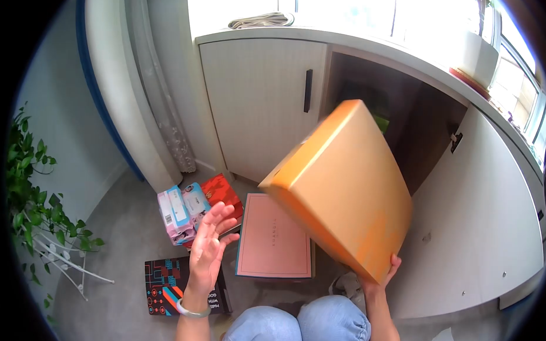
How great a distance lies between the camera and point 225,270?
2.085 feet

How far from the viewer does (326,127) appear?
27.6cm

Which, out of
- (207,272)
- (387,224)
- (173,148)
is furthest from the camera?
(173,148)

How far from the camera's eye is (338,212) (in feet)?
0.825

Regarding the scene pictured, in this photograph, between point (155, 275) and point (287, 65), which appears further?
point (155, 275)

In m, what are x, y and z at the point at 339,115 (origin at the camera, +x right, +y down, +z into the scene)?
(0.112, -0.095, 0.282)

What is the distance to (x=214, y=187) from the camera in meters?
0.666

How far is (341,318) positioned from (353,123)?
342 mm

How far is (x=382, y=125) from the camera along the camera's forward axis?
592 millimetres

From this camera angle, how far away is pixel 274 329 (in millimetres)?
214

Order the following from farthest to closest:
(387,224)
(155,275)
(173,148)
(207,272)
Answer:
(173,148) > (155,275) > (387,224) > (207,272)

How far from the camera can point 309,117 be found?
1.555 ft

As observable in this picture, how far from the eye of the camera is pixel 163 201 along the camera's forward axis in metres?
0.548

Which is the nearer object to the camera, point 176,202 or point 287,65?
point 287,65

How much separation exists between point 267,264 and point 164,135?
71.6cm

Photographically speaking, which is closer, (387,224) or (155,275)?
(387,224)

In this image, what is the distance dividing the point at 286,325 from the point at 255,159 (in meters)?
0.568

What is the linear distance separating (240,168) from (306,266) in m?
0.498

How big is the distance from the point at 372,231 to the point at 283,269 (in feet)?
0.901

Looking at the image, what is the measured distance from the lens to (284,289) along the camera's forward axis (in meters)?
1.075

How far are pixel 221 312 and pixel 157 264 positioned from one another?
0.311 meters

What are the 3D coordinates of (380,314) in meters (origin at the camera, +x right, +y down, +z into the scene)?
(0.252, 0.339, 0.267)

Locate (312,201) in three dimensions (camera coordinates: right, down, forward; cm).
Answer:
(5.2, 4.1, 23.3)
